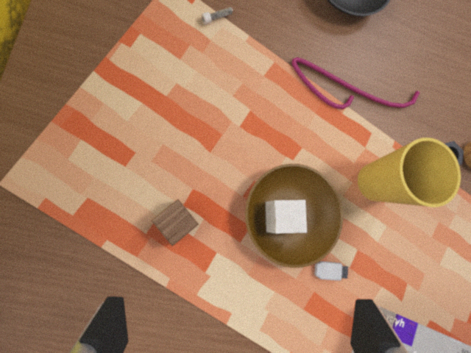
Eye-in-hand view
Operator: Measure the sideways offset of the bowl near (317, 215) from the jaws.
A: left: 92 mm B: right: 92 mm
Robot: B
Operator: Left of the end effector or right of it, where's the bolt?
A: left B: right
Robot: A
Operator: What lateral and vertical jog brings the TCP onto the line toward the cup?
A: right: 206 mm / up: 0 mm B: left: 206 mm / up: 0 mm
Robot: A
